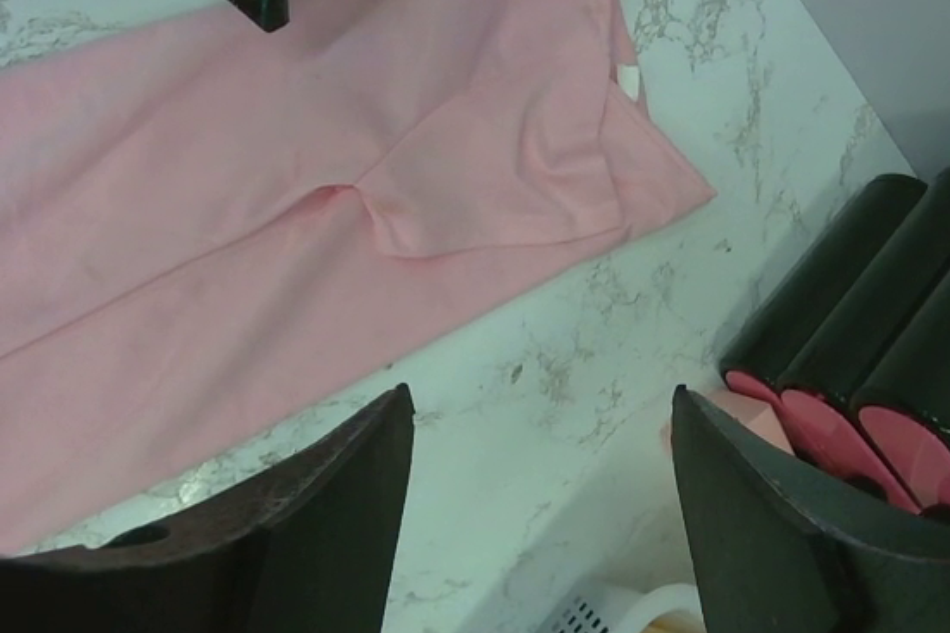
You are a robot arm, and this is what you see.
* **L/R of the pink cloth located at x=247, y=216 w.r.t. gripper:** left
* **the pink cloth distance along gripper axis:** 7.4 in
